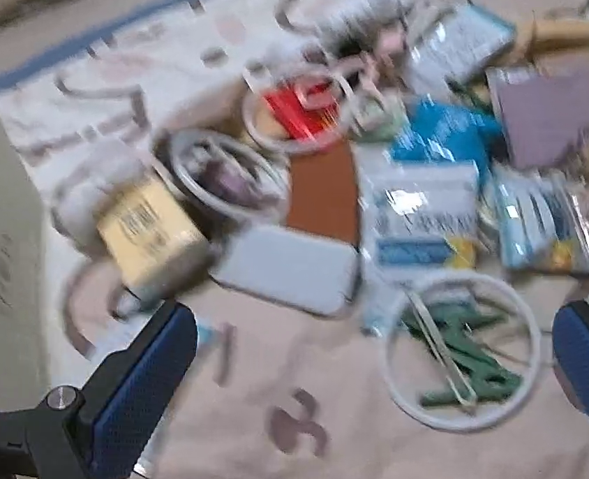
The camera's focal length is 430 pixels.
Comparing how far the spot at (x=559, y=295) and the spot at (x=320, y=51) are from the camera, the nearer is the spot at (x=559, y=295).
Between the spot at (x=244, y=147) and the spot at (x=223, y=393), the nearer to the camera turns out to be the spot at (x=223, y=393).
In the comparison between the spot at (x=355, y=59) and the spot at (x=508, y=432), the closer to the camera is the spot at (x=508, y=432).
The depth of the spot at (x=336, y=403) is 199 mm.
The distance from the spot at (x=223, y=393) to the spot at (x=355, y=59) is 266 mm.
